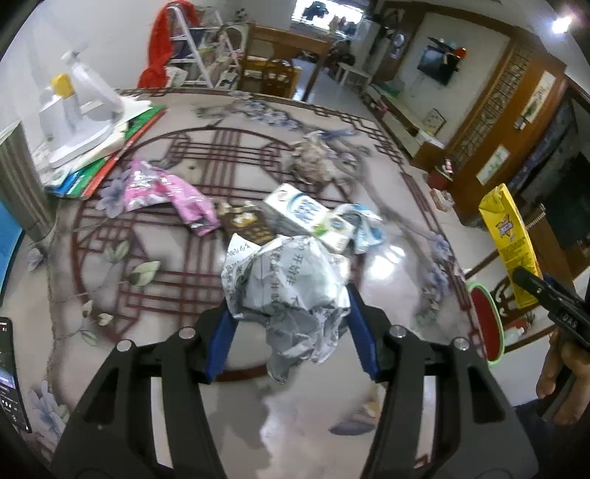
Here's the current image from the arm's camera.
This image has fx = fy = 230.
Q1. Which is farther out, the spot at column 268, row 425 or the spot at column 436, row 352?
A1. The spot at column 268, row 425.

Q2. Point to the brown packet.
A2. column 247, row 228

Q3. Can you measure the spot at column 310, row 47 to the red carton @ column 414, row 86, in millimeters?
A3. No red carton in this image.

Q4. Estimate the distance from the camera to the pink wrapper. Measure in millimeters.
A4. 246 millimetres.

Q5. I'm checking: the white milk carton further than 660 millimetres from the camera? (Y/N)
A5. N.

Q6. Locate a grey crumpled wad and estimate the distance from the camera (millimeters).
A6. column 313, row 162, 342 millimetres

